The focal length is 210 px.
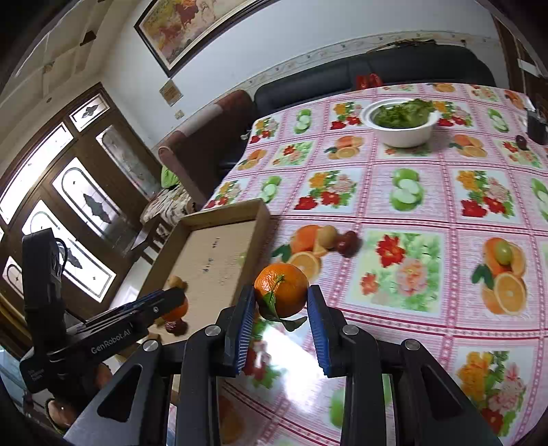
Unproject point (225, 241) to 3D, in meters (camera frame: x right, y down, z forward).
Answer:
(-0.089, 0.008, 0.341)

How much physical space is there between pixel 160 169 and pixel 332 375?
364.2 cm

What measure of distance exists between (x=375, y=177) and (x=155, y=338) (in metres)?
0.41

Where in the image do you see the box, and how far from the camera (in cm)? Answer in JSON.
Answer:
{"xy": [222, 220], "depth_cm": 37.1}

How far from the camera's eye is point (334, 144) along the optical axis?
39.4 centimetres

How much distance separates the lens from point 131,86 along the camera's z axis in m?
1.76

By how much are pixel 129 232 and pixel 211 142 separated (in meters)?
2.17

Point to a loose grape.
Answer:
(502, 252)

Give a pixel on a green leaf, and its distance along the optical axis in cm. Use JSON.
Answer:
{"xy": [269, 303], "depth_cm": 11.3}

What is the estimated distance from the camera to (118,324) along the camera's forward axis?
9.6cm

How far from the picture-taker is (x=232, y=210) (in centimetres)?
34.7

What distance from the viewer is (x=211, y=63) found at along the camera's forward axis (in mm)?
1430

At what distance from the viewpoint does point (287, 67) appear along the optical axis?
4.328ft

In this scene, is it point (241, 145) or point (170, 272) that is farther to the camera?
point (241, 145)

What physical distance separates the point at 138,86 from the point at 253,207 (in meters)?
2.98

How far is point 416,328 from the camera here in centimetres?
14.4

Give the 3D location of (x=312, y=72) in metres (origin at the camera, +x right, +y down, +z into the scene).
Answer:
(0.238, -1.174, 1.168)

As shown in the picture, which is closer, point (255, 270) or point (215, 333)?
point (215, 333)

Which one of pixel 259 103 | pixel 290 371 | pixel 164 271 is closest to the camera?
pixel 290 371

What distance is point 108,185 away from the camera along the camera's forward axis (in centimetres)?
217.8
